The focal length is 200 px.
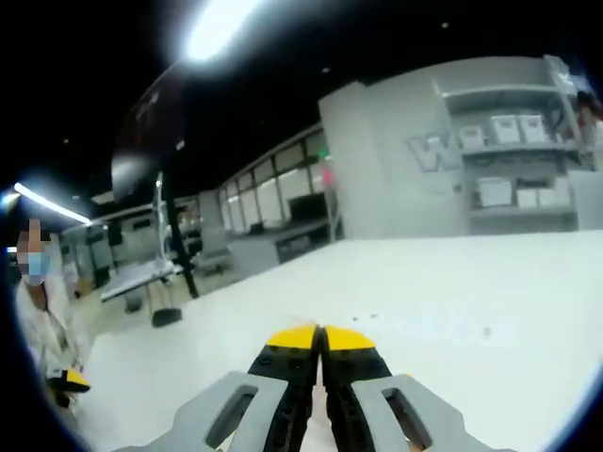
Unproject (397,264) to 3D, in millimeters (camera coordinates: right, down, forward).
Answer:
(254, 93, 564)

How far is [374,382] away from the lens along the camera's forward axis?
0.052m

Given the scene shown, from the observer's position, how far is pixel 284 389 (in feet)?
0.163

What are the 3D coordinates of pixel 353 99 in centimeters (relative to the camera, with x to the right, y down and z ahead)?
(67.7, -228.3, 276.5)

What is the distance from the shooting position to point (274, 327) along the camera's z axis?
1.176ft

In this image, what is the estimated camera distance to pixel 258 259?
241.7 cm

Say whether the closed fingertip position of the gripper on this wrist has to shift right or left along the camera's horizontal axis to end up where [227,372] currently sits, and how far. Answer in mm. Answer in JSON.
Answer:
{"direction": "left", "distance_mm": 145}

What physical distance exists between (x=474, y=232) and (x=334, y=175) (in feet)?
8.081

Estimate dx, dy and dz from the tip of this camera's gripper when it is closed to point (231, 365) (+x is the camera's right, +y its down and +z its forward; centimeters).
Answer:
(-14.3, 15.6, 11.8)

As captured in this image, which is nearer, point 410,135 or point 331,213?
point 410,135

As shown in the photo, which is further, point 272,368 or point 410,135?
point 410,135

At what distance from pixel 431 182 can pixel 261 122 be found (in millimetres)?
3315

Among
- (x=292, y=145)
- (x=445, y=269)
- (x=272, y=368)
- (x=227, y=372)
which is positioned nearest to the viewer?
(x=272, y=368)

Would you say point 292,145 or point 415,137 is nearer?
point 415,137

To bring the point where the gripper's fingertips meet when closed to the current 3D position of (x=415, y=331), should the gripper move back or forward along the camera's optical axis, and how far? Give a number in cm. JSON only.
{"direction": "forward", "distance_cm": 12.7}

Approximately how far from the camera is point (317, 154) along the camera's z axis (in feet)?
12.335

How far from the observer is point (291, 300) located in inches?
18.38

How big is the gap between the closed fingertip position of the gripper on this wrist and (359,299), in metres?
0.305

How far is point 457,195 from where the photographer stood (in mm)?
2166

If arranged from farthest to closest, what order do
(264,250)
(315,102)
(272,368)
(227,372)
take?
(315,102)
(264,250)
(227,372)
(272,368)

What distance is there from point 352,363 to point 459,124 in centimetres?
290.0

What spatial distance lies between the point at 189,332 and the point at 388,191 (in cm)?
303.3

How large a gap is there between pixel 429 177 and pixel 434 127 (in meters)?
0.769

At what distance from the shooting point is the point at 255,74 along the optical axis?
6.908 ft

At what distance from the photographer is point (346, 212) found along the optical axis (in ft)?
11.122

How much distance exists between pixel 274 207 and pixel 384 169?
2.822 m

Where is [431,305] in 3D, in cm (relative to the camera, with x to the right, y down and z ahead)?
(22.0, 13.5, 30.9)
